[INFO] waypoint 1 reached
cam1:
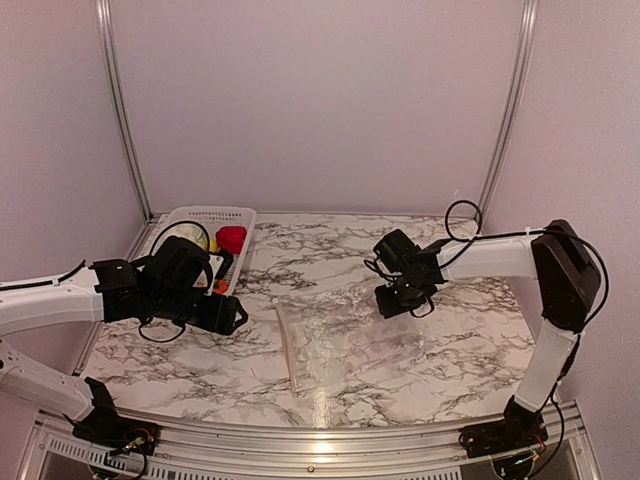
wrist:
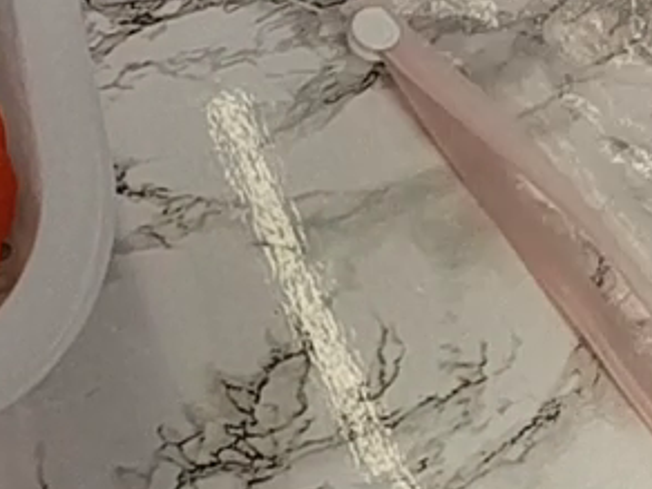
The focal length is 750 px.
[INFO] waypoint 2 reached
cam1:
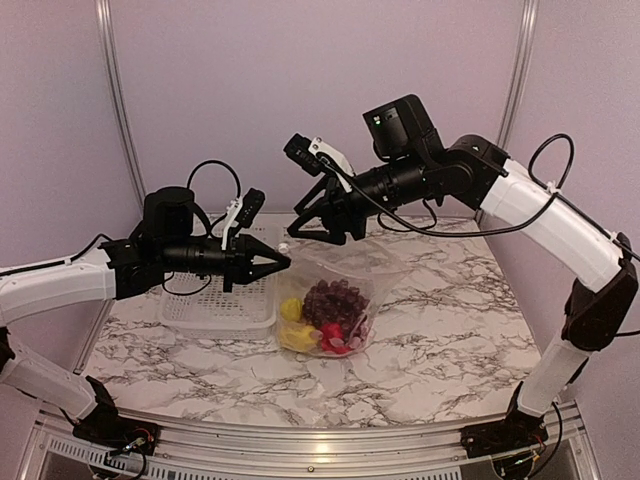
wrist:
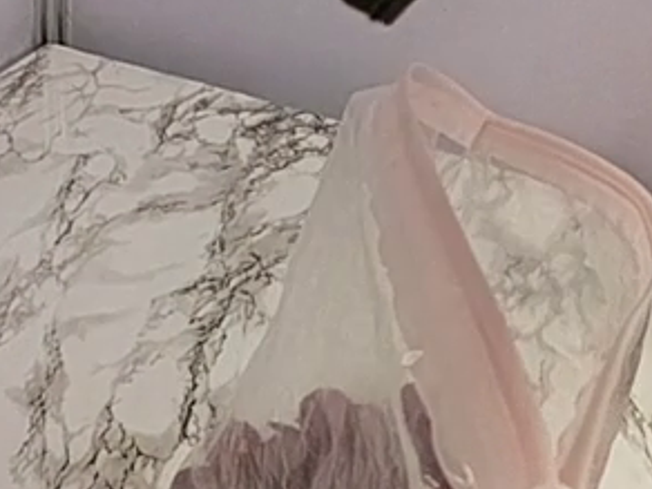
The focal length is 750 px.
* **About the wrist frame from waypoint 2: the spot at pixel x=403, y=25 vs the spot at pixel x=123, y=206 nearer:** The spot at pixel x=123, y=206
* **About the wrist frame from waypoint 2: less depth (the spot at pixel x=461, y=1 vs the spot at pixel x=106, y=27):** The spot at pixel x=461, y=1
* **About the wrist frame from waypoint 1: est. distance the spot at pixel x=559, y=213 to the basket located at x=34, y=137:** 7 inches
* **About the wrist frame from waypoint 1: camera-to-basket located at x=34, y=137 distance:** 5 inches
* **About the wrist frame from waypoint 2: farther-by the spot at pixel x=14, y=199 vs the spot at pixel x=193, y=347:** 4 inches
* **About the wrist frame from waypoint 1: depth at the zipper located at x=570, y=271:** 10 inches
